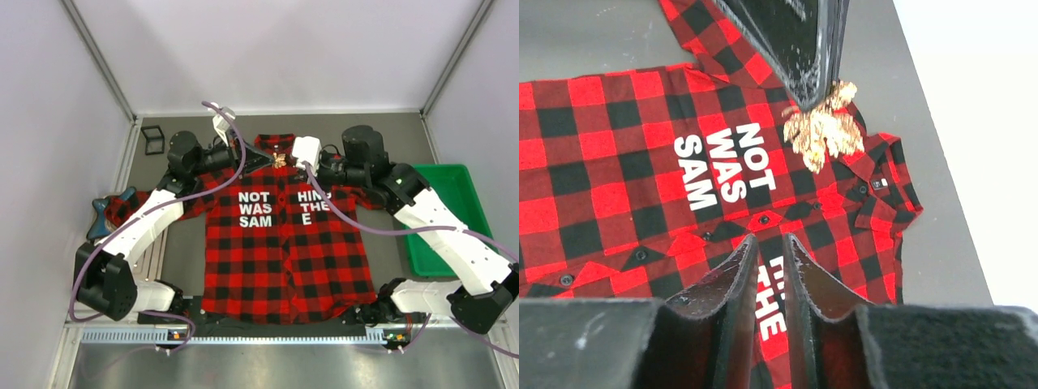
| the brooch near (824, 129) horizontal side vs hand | right |
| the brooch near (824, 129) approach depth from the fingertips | 3.3 centimeters |
